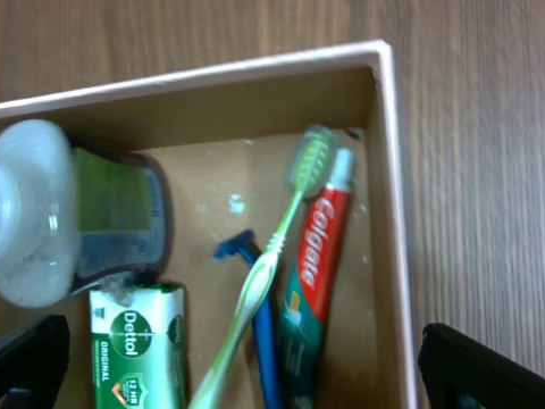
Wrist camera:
Question: Depth ordering question: pixel (x=150, y=352) in front of pixel (x=53, y=225) relative to the camera? Write 1 for yes and 0 for no.
Answer: 0

Question: distance from camera to pixel (x=69, y=105)? (in inches)
Answer: 5.9 inches.

Question: Give me the depth of pixel (x=158, y=80). (in inches)
Answer: 5.5 inches.

Question: How far off is pixel (x=298, y=301) from whoever took this picture? (in inches)
Answer: 8.2 inches.

Question: Tell me the distance between the camera and pixel (x=145, y=347). (in inches)
Answer: 8.3 inches.

Question: Say how far pixel (x=69, y=105) is from pixel (x=53, y=225). (in inches)
Answer: 2.0 inches.

